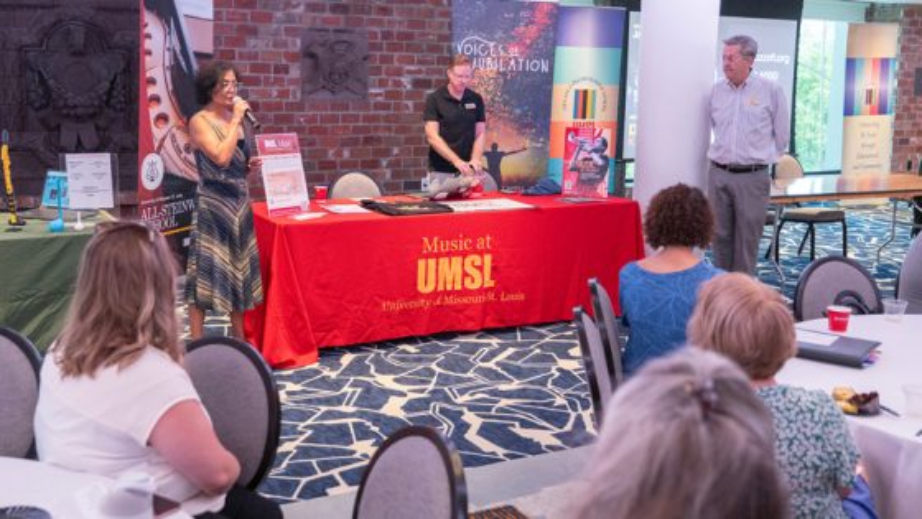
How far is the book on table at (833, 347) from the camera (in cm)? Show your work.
Edge pixels: (796, 342), (874, 355)
Physical size ≈ 23.8 cm
Size in the image = √((874 - 796)² + (355 - 342)²) = 79 px
Focal length ≈ 1000 px
Distance = focal length × physical size / size in the image = 1000 × 23.8 / 79 = 301.3 cm
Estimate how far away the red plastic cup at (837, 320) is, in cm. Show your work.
Edge pixels: (839, 305), (839, 333)
Physical size ≈ 9.2 cm
Size in the image = 333 - 305 = 28 px
Distance = focal length × physical size / size in the image = 1000 × 9.2 / 28 = 328.6 cm
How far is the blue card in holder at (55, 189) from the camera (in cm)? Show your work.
Edge pixels: (55, 170), (55, 208)
Physical size ≈ 17.2 cm
Size in the image = 208 - 170 = 38 px
Distance = focal length × physical size / size in the image = 1000 × 17.2 / 38 = 452.6 cm
